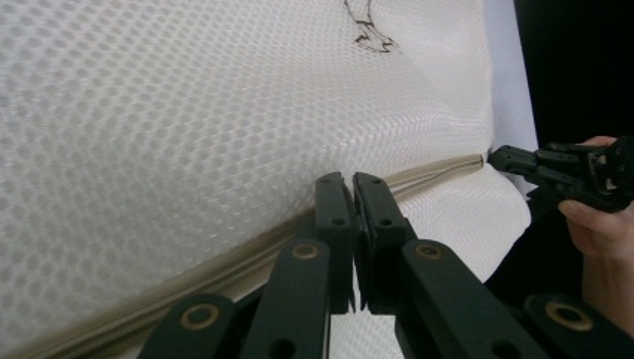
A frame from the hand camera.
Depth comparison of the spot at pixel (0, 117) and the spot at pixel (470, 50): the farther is the spot at pixel (470, 50).
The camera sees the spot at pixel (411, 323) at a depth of 7.1 centimeters.
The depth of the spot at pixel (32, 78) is 8.9 centimeters.
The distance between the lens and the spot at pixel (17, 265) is 6.6 centimeters.
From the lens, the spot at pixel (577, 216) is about 31.1 centimeters away.
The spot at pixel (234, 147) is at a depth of 12.1 centimeters.
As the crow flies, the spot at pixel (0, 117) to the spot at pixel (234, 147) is 6.4 centimeters.
